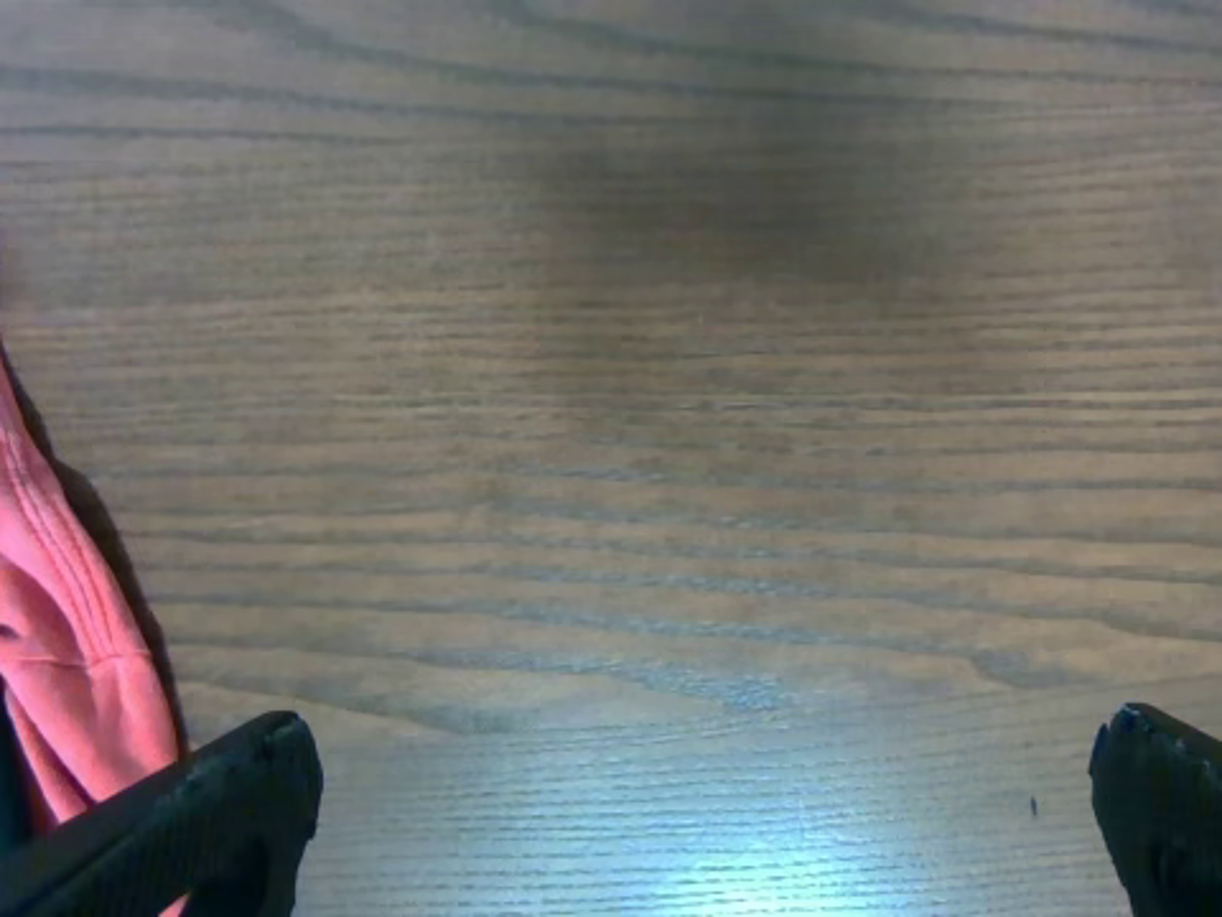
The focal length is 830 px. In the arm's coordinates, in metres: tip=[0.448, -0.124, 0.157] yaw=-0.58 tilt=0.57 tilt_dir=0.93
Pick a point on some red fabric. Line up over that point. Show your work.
Red fabric: at (59, 638)
Spot straight below the gripper: (685, 629)
Offset right in the image: about -0.185 m
Offset up in the image: about -0.003 m
Image right, in the arm's axes = (cos(yaw), sin(yaw)) = (cos(-0.58), sin(-0.58)) = (0.836, -0.548)
Image up, in the arm's axes = (-sin(yaw), cos(yaw)) = (0.548, 0.836)
Move = offset right * image right + offset up * image up = -0.185 * (0.836, -0.548) + (-0.003) * (0.548, 0.836) = (-0.156, 0.099) m
New position = tip + move = (0.448, -0.124) + (-0.156, 0.099) = (0.292, -0.025) m
Distance to move = sqrt((-0.156)^2 + 0.099^2) = 0.185 m
Already lined up (within 0.02 m)? 0.185 >= 0.02, so no
